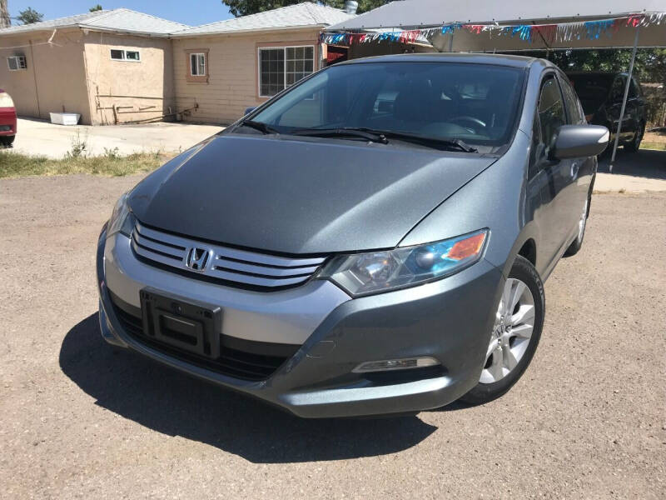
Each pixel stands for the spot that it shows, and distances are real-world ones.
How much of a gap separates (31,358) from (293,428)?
153cm

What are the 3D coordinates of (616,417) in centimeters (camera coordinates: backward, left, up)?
(-262, -135, -80)

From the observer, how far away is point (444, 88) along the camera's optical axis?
3.17 meters

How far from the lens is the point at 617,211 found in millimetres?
7191

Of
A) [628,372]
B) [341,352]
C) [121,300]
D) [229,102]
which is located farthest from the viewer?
[229,102]

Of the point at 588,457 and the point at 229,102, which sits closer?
the point at 588,457

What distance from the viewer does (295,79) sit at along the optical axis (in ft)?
52.5

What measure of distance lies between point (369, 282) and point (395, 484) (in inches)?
31.6

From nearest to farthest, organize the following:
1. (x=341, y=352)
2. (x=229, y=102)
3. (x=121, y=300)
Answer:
(x=341, y=352) → (x=121, y=300) → (x=229, y=102)

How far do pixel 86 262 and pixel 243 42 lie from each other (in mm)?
14134

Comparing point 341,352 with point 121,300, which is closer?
point 341,352

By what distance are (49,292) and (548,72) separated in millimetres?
3629

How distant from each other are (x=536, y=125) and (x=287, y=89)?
1.72 metres

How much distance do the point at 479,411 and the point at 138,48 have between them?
18.3 meters

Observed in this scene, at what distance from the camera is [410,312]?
2006mm

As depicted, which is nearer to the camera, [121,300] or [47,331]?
[121,300]

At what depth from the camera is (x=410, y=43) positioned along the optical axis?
1730 centimetres

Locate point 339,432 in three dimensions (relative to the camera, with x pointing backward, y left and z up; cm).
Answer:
(-245, -3, -81)

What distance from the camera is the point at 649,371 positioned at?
3072mm

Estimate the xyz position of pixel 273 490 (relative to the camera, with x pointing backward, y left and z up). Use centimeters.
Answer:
(-207, 22, -91)

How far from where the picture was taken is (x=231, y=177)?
257 centimetres

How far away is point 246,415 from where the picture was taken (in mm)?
2527

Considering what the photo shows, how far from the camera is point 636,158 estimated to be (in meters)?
12.8
